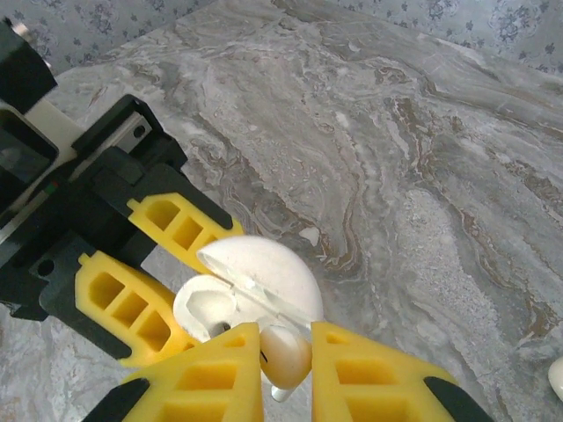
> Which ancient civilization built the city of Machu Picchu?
The Inca
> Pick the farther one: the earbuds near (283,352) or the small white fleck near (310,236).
The small white fleck
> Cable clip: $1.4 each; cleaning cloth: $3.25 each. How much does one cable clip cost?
One cable clip costs $1.4.
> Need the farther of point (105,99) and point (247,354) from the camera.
Point (105,99)
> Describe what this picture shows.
Two grippers with yellow fingers are handling a white earbud and its open case above a grey marble-patterned surface.
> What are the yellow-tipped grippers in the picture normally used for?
Grasping and holding objects
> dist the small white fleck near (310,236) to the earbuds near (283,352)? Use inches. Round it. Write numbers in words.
Ten inches
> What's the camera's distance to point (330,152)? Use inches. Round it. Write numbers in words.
Sixteen inches
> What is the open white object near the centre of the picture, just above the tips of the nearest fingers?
It is an open earbud charging case.
